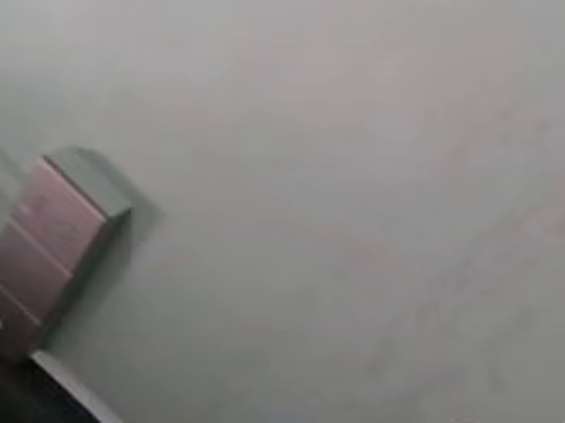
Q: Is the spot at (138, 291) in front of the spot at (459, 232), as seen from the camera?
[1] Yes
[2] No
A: 2
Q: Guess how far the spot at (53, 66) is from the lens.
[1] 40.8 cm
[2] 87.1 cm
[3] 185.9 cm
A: 2
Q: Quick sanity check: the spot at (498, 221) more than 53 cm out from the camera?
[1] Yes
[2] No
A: 1
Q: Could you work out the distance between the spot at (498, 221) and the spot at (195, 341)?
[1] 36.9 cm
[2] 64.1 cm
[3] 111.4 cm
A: 1
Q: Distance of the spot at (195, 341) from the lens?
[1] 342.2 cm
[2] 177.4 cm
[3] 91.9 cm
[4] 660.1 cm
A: 3
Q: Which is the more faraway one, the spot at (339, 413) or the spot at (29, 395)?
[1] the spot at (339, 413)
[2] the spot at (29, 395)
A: 2
